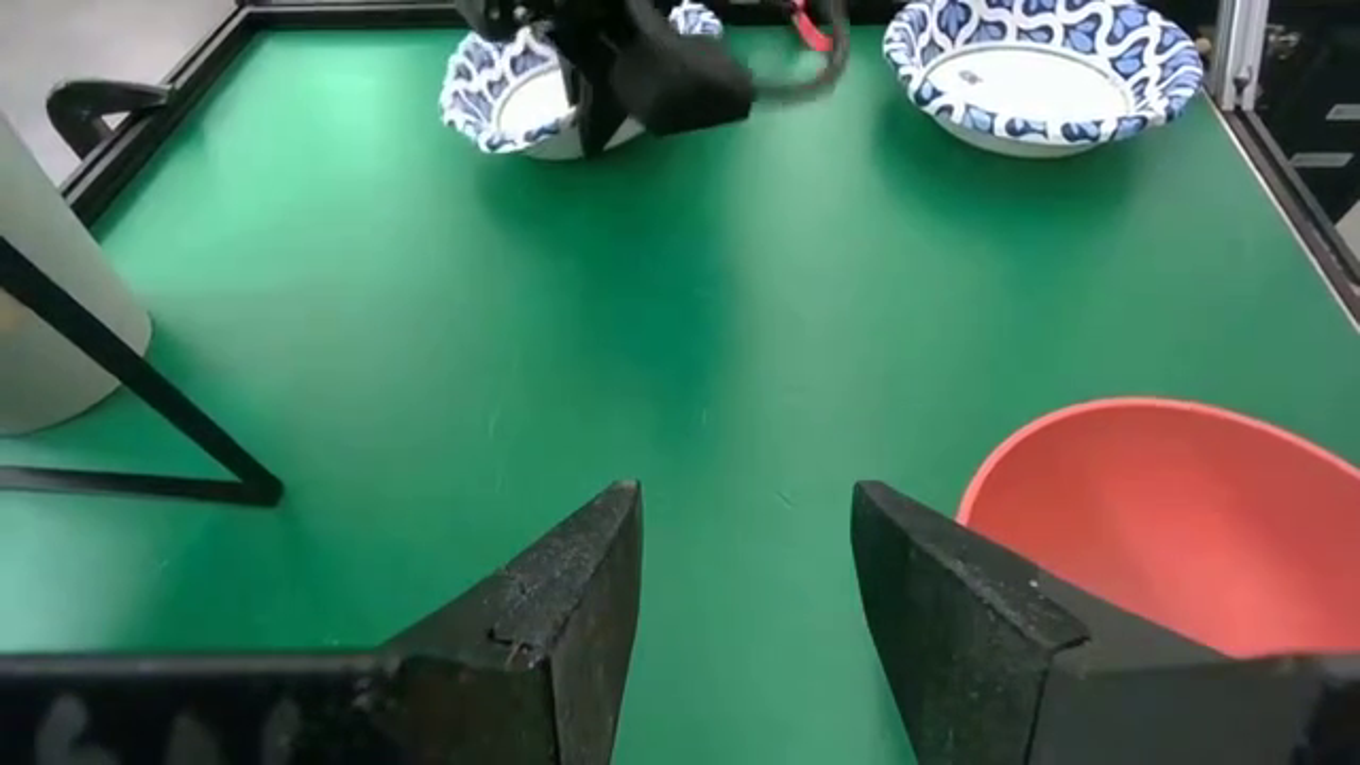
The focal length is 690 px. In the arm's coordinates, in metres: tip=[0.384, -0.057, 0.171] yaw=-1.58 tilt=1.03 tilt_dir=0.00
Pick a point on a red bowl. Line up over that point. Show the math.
Red bowl: pixel (1174, 502)
Spot straight below the gripper: (729, 746)
Gap right in the picture ≈ 0.167 m
Gap up in the picture ≈ 0.072 m
Picture right, in the arm's axes = (cos(yaw), sin(yaw)) = (cos(-1.58), sin(-1.58)) = (-0.009, -1.000)
Picture up, in the arm's axes = (-sin(yaw), cos(yaw)) = (1.000, -0.009)
Move = gap right × picture right + gap up × picture up = 0.167 × (-0.009, -1.000) + 0.072 × (1.000, -0.009) = (0.070, -0.168) m
Target = tip + move = (0.384, -0.057) + (0.070, -0.168) = (0.454, -0.225) m
Length of the move = √(0.070² + (-0.168)²) = 0.182 m
Lined up to begin with (within 0.02 m)? 0.182 ≥ 0.02, so no
